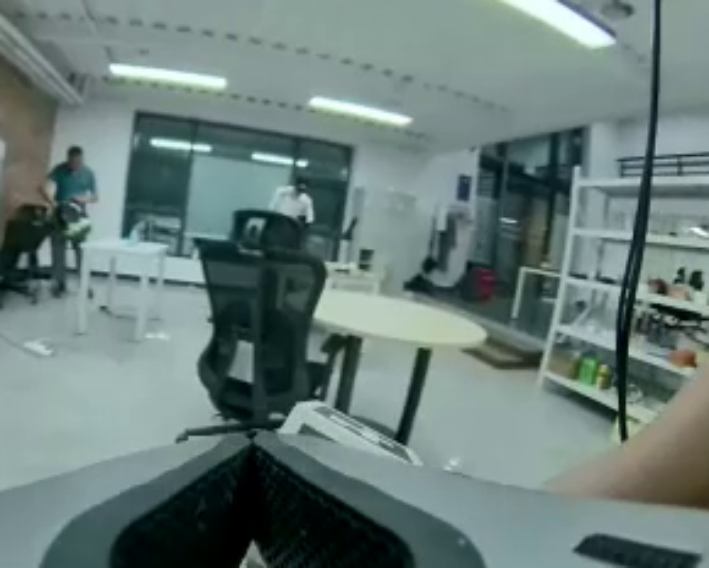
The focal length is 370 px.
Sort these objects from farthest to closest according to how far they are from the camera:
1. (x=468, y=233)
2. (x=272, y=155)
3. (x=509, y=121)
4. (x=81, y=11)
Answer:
(x=468, y=233), (x=272, y=155), (x=509, y=121), (x=81, y=11)

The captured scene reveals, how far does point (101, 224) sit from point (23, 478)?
461.4 cm

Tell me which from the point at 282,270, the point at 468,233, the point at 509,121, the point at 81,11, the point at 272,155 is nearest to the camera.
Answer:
the point at 282,270

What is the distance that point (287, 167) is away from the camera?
219.24 inches

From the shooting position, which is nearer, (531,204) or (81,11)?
(81,11)

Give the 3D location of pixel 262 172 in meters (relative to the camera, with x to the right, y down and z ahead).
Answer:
(-1.362, -1.731, 5.427)

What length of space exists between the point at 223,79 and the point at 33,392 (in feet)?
11.752

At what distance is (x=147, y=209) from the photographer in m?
4.804

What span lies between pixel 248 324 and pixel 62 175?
11.414ft

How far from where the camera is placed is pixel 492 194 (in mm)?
6480

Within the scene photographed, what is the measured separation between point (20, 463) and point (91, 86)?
5323 millimetres

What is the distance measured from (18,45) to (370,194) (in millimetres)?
5033

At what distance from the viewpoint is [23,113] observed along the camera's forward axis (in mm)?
2960

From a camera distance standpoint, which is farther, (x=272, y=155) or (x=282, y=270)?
(x=272, y=155)

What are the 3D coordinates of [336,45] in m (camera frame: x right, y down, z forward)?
(-0.069, -2.382, 3.337)

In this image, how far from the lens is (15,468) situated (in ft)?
3.369

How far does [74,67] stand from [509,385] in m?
6.470

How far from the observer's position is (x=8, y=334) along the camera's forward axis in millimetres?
2047

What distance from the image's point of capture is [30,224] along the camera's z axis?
239.9cm

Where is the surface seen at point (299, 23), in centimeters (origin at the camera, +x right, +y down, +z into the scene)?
(-37.6, -237.9, 291.5)

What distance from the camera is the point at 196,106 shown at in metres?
4.811

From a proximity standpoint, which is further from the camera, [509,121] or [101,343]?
[509,121]

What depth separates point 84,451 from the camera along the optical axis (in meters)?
1.313
